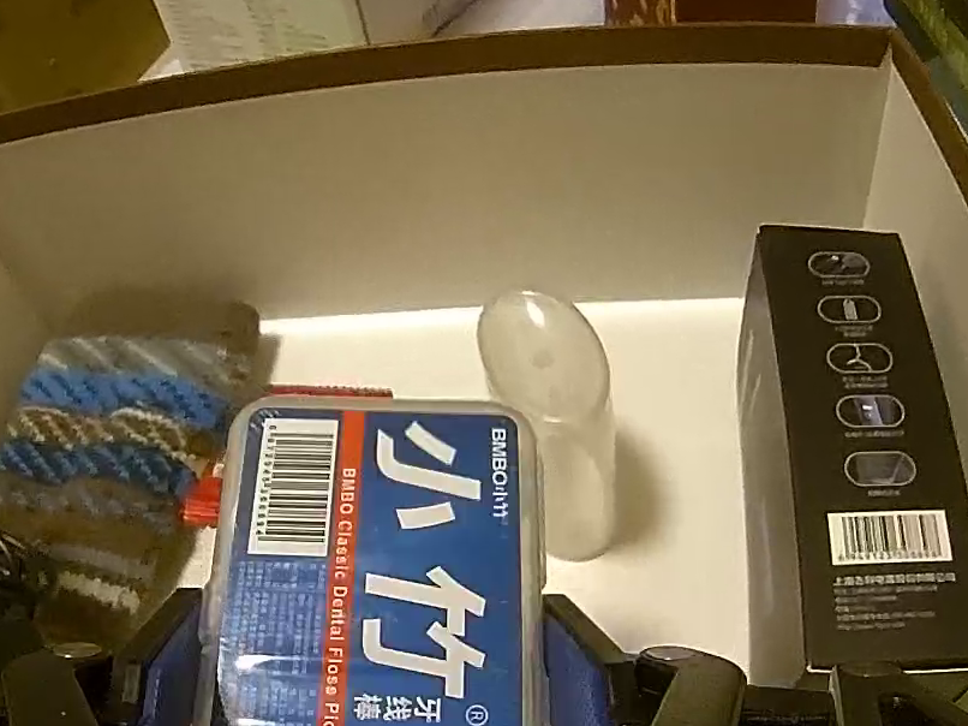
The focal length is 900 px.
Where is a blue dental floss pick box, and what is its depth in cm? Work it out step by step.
Location: (376, 685)
Endpoints: (207, 627), (538, 627)
Apparent span = 538 − 207 = 331 px
Real span ≈ 4.7 cm
Depth = focal length × real span / apparent span = 900 × 4.7 / 331 = 12.8 cm
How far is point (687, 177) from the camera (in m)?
0.272
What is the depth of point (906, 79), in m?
0.214
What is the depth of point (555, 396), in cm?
22.2
